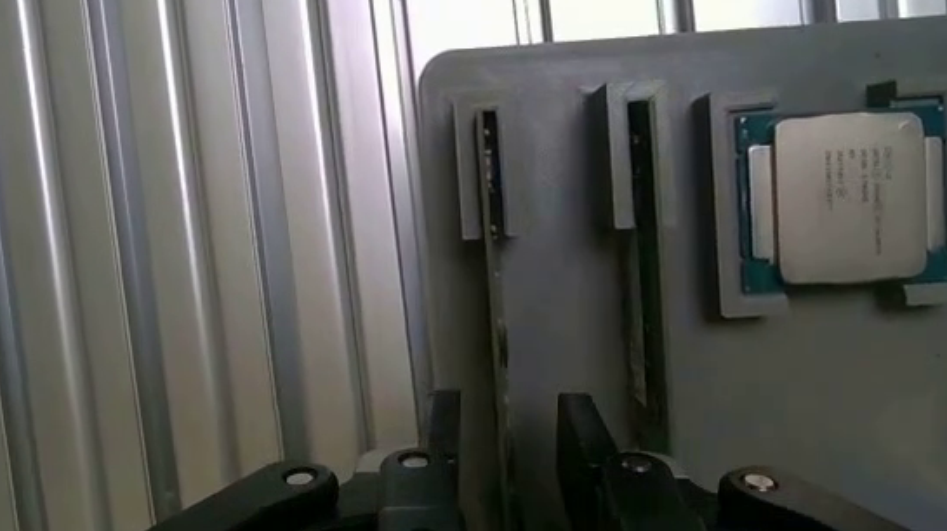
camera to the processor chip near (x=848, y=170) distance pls about 16.9 cm
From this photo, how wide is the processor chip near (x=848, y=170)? about 3.7 cm
